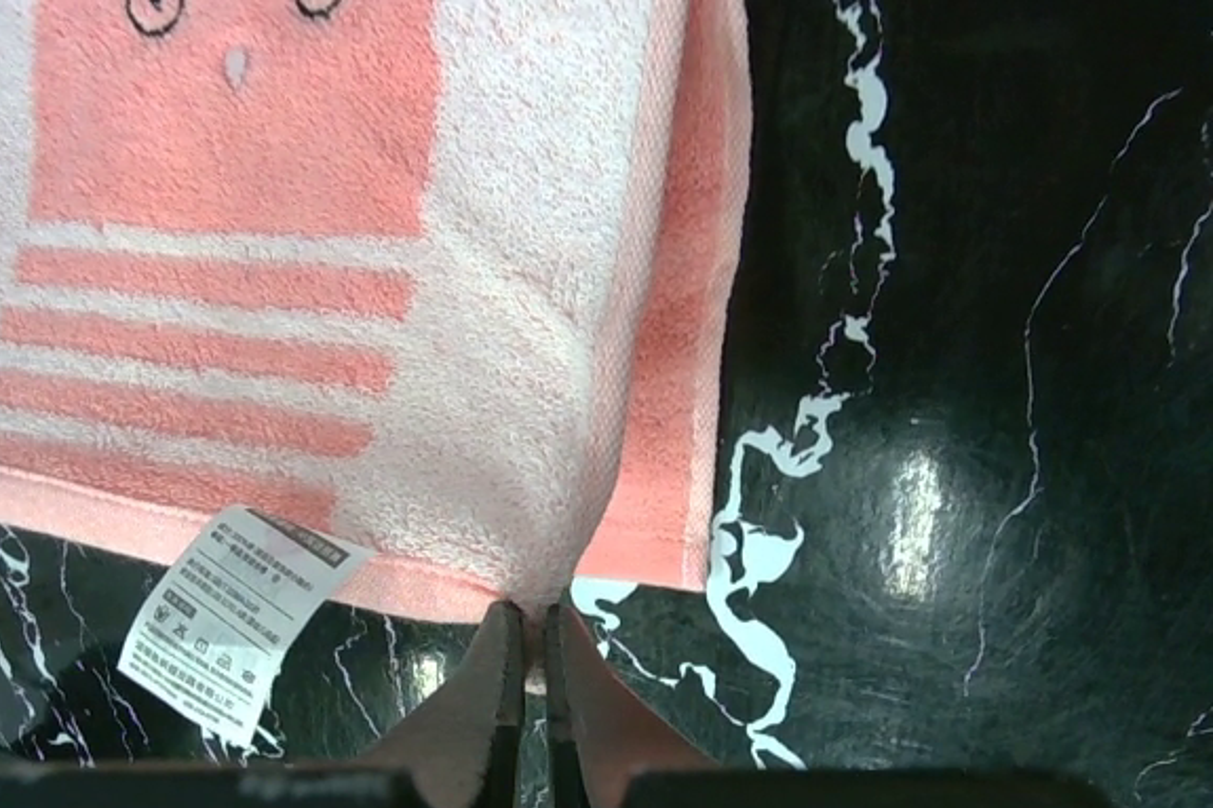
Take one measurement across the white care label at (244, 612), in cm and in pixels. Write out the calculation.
Actual span ≈ 3.1 cm
Edges: (174, 566), (292, 643)
Apparent span = √((292 - 174)² + (643 - 566)²) = 141 px
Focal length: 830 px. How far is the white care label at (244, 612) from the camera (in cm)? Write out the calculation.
Depth = focal length × actual span / apparent span = 830 × 3.1 / 141 = 18.2 cm
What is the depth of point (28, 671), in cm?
40.3
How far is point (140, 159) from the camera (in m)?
0.214
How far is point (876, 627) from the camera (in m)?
0.204
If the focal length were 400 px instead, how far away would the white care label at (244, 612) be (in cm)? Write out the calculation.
Depth = focal length × actual span / apparent span = 400 × 3.1 / 141 = 8.8 cm
